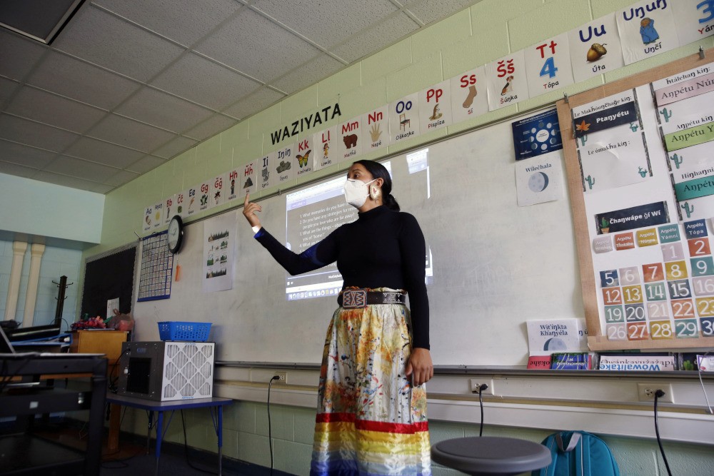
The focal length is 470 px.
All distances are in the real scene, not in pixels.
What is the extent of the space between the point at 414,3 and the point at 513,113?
34.4 inches

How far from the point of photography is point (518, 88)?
221cm

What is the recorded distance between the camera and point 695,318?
5.31 ft

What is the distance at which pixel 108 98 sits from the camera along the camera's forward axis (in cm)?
354

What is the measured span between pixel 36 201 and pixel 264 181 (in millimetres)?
3233

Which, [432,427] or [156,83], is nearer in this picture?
[432,427]

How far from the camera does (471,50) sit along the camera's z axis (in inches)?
95.9

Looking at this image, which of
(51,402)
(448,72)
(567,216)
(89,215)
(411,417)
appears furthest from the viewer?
(89,215)

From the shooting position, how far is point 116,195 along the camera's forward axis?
17.6 feet

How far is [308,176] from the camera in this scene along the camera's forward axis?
3164mm

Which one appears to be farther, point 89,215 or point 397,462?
point 89,215

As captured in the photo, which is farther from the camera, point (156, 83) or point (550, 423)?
point (156, 83)

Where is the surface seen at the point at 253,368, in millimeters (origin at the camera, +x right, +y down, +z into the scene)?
(-709, 891, 3176)

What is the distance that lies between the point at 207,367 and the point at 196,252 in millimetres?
1060

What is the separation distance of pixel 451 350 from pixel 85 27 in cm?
279

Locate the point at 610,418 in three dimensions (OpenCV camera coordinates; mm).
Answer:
(930, 663, 1710)

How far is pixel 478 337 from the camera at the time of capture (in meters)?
2.13

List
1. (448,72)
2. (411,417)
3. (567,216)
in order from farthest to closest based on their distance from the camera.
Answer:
(448,72), (567,216), (411,417)

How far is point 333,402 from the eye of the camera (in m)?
1.72

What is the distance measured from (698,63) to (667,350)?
1055mm

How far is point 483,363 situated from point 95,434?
1515mm

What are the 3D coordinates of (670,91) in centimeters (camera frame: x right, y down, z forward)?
(119, -56, 177)

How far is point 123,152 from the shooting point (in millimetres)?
4430
